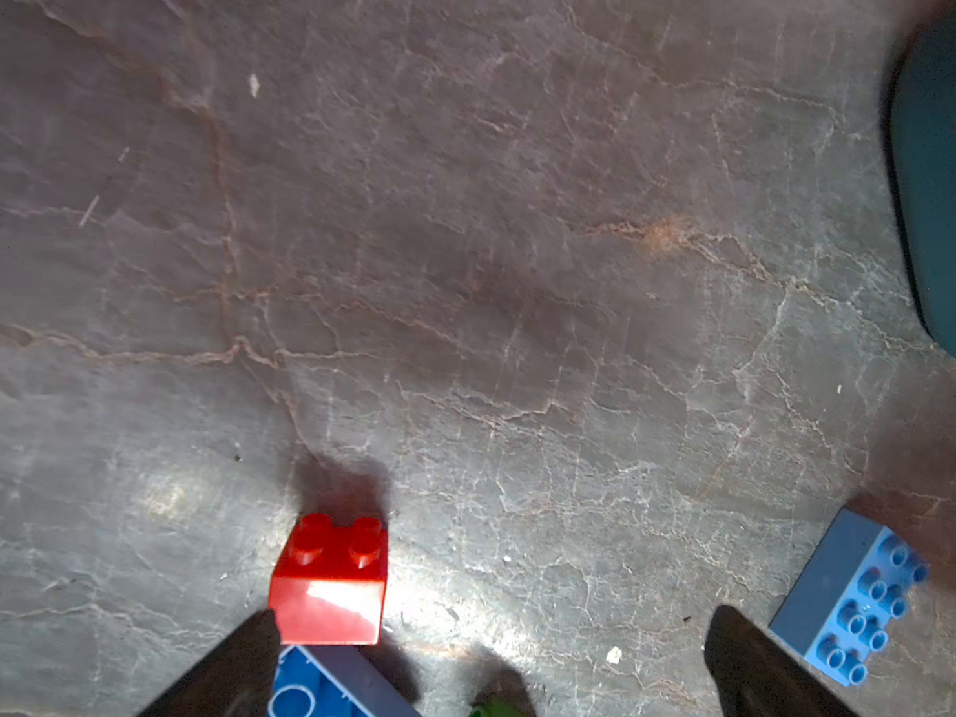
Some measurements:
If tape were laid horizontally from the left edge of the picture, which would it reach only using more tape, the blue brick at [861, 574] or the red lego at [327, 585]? the blue brick
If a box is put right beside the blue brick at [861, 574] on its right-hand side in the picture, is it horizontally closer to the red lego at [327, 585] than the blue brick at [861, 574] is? no
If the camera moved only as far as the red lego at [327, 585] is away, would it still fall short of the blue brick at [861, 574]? yes
